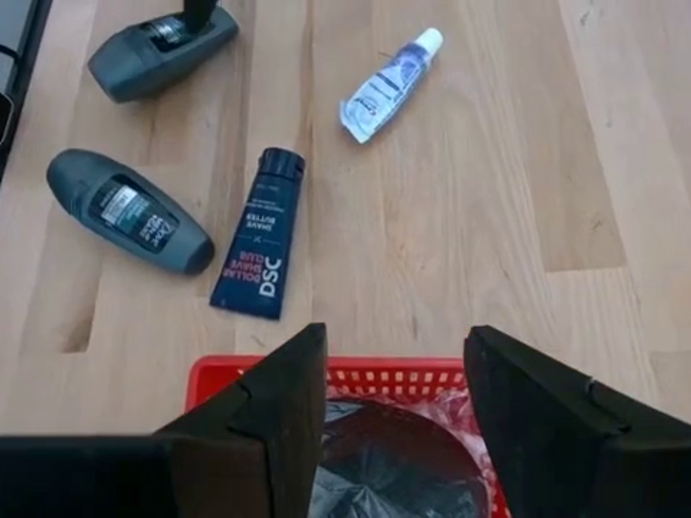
Distance, the red tray at (x=362, y=386) to point (x=347, y=202)? Answer: around 13.1 cm
Going by depth from the camera, is point (x=392, y=330) the nearer one relative to the red tray at (x=362, y=386)? Answer: no
How far into the scene is point (x=58, y=380), counting from the camera? Answer: around 28.3 cm
From the camera, how far is point (x=347, y=202)? Answer: around 30.7 cm
